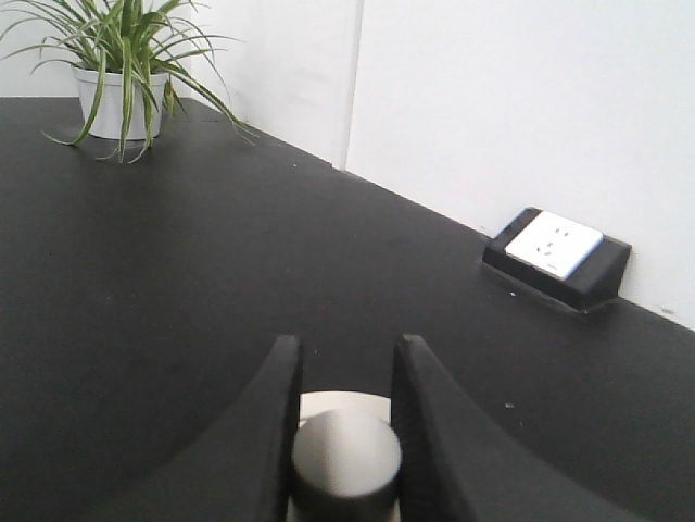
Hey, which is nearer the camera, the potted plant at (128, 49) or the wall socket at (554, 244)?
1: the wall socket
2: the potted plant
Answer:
1: the wall socket
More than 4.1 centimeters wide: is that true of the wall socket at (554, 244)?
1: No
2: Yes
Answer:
2: Yes
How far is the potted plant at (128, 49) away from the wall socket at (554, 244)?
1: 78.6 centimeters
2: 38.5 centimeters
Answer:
1: 78.6 centimeters
